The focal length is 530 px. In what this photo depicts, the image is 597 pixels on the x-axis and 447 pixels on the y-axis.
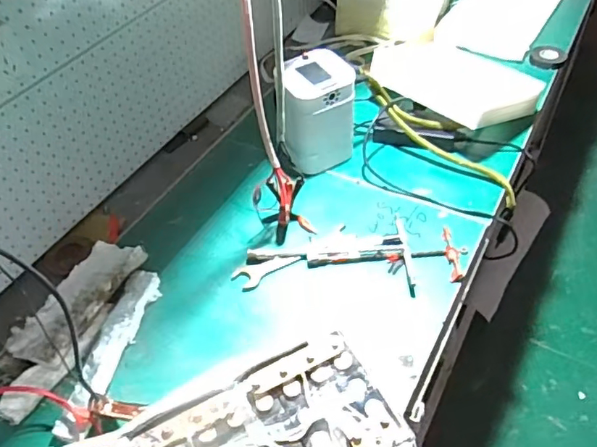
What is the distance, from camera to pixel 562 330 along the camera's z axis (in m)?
1.643

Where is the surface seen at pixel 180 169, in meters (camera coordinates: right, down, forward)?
(-0.267, -0.121, 1.183)

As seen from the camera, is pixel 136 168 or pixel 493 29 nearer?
pixel 136 168

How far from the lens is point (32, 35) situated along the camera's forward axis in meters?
0.836

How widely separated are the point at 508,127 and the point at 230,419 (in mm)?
900

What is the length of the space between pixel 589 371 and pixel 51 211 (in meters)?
1.521

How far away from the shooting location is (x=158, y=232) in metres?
0.961

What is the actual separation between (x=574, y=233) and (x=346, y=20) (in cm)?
113.6

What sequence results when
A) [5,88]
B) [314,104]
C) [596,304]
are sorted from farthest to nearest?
[596,304], [314,104], [5,88]

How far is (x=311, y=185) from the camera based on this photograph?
3.478 feet

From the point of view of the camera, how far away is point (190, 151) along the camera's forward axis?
1.221 m

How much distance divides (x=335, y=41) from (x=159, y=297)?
0.877 m

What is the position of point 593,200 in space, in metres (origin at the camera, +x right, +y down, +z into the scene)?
(1.155, -0.090, 2.069)

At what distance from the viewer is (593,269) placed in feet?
5.884

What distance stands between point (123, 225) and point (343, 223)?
45.2cm

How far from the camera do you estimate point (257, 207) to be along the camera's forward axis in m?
1.024

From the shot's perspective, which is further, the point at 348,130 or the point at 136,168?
the point at 136,168

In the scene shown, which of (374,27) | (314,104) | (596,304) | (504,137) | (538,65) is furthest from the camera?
(596,304)

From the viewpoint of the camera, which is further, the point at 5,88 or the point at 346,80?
the point at 346,80

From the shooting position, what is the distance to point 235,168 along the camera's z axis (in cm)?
107.3

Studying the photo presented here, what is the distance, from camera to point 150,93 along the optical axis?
3.686ft

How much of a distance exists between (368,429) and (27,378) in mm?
555

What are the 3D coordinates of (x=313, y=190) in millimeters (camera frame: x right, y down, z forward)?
(29, -66, 1046)
